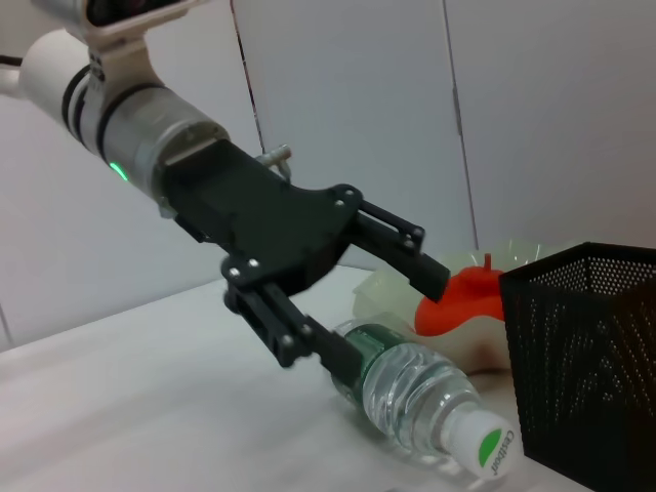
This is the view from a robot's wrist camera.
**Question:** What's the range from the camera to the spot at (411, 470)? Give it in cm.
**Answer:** 36.8 centimetres

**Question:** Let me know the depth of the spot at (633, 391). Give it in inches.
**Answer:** 11.5 inches

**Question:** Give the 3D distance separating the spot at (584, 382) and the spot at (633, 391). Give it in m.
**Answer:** 0.022 metres

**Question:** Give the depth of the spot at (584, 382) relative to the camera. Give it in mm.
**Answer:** 304 millimetres

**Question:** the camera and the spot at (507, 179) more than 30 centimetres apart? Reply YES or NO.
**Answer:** YES

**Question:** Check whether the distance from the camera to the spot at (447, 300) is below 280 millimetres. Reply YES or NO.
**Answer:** NO

